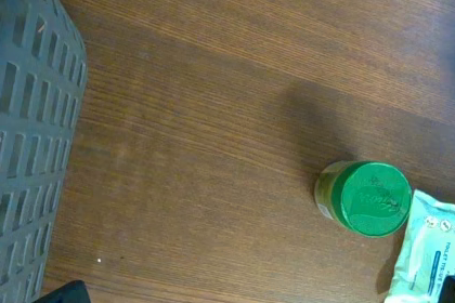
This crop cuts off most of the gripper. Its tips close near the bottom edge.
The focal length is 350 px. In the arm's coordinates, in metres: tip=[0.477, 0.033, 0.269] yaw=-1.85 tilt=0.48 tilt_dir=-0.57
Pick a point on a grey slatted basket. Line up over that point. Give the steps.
Grey slatted basket: at (2, 52)
Spot straight below the gripper: (226, 205)
Gap right in the picture: about -0.122 m
Gap up in the picture: about 0.094 m
Picture right, in the arm's axes = (cos(yaw), sin(yaw)) = (cos(-1.85), sin(-1.85)) = (-0.276, -0.961)
Picture up, in the arm's axes = (-sin(yaw), cos(yaw)) = (0.961, -0.276)
Move = gap right * picture right + gap up * picture up = -0.122 * (-0.276, -0.961) + 0.094 * (0.961, -0.276) = (0.124, 0.091) m
Goal = tip + move = (0.477, 0.033) + (0.124, 0.091) = (0.601, 0.124) m
Length of the move = sqrt(0.124^2 + 0.091^2) = 0.154 m
Lined up to begin with (within 0.02 m)? 0.154 >= 0.02, so no
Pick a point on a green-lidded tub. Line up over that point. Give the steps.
Green-lidded tub: at (361, 188)
Spot straight below the gripper: (226, 205)
Gap right in the picture: about 0.109 m
Gap up in the picture: about 0.022 m
Picture right, in the arm's axes = (cos(yaw), sin(yaw)) = (cos(-1.85), sin(-1.85)) = (-0.276, -0.961)
Picture up, in the arm's axes = (-sin(yaw), cos(yaw)) = (0.961, -0.276)
Move = gap right * picture right + gap up * picture up = 0.109 * (-0.276, -0.961) + 0.022 * (0.961, -0.276) = (-0.009, -0.111) m
Goal = tip + move = (0.477, 0.033) + (-0.009, -0.111) = (0.468, -0.078) m
Length of the move = sqrt((-0.009)^2 + (-0.111)^2) = 0.111 m
Lined up to begin with (within 0.02 m)? 0.111 >= 0.02, so no
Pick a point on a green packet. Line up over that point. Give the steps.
Green packet: at (445, 227)
Spot straight below the gripper: (226, 205)
Gap right in the picture: about 0.232 m
Gap up in the picture: about -0.021 m
Picture right, in the arm's axes = (cos(yaw), sin(yaw)) = (cos(-1.85), sin(-1.85)) = (-0.276, -0.961)
Picture up, in the arm's axes = (-sin(yaw), cos(yaw)) = (0.961, -0.276)
Move = gap right * picture right + gap up * picture up = 0.232 * (-0.276, -0.961) + (-0.021) * (0.961, -0.276) = (-0.084, -0.217) m
Goal = tip + move = (0.477, 0.033) + (-0.084, -0.217) = (0.393, -0.184) m
Length of the move = sqrt((-0.084)^2 + (-0.217)^2) = 0.233 m
Lined up to begin with (within 0.02 m)? 0.233 >= 0.02, so no
